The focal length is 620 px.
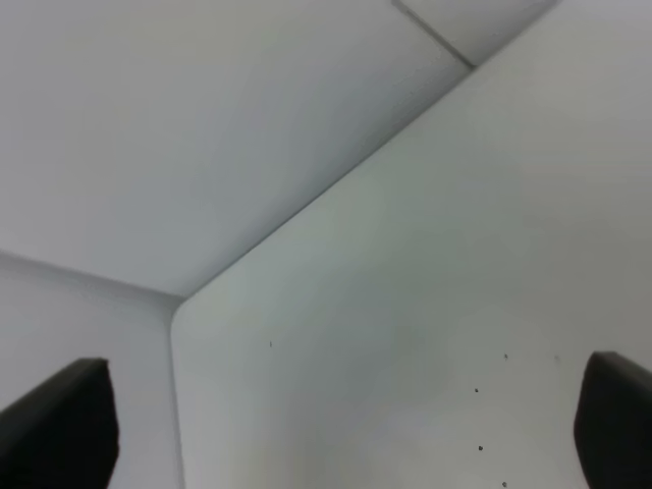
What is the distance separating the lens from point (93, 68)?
0.478 meters

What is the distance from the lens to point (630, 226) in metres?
0.387

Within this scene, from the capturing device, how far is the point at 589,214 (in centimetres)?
40.8

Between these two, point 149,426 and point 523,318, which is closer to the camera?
point 523,318

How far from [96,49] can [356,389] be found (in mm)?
328

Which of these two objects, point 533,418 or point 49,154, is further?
point 49,154

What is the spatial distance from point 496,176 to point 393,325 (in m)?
0.140

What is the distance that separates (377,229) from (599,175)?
0.633 ft

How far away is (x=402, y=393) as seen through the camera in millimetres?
466

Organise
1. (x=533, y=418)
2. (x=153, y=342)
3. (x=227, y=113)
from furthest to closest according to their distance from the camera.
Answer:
(x=153, y=342) → (x=227, y=113) → (x=533, y=418)

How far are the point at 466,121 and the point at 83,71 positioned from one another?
0.305m

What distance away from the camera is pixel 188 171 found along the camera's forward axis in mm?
597

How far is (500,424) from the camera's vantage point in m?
0.403

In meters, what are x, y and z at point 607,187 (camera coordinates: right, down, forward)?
(0.180, -0.039, 0.406)

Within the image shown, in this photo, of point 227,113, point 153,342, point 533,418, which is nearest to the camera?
point 533,418

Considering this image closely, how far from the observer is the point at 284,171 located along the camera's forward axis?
62.5 cm

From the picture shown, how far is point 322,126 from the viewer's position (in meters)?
0.579

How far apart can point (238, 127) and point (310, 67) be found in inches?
3.52

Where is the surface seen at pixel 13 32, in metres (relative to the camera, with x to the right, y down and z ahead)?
(-0.224, -0.152, 0.438)

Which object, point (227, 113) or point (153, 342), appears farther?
point (153, 342)

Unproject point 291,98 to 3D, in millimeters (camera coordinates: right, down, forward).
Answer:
(-35, -131, 540)

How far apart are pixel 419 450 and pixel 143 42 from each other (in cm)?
36.1

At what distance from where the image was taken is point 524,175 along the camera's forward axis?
453 mm
